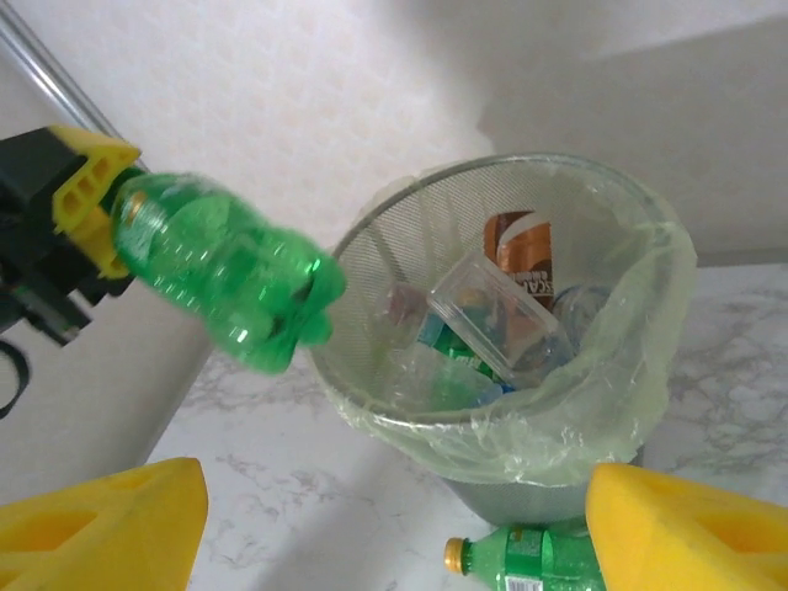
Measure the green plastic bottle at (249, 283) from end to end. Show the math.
Real size ≈ 12.0 cm
Edge pixels: (115, 199), (329, 334)
Apparent size = √((329 − 115)² + (334 − 199)²) = 253 px
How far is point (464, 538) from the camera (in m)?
0.46
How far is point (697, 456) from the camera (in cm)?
46.5
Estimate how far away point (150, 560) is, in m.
0.07
